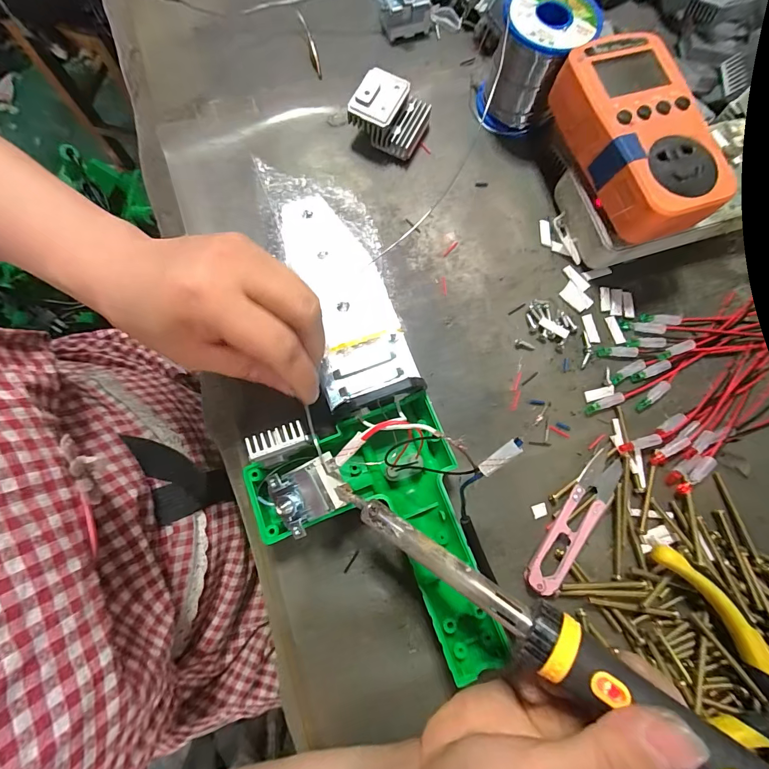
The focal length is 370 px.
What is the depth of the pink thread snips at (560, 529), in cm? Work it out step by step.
Edges: (615, 455), (533, 592)
Actual size: about 10.0 cm
Apparent size = sqrt((615 - 533)^2 + (592 - 455)^2) = 160 px
Depth = focal length * actual size / apparent size = 370 * 10.0 / 160 = 23.1 cm
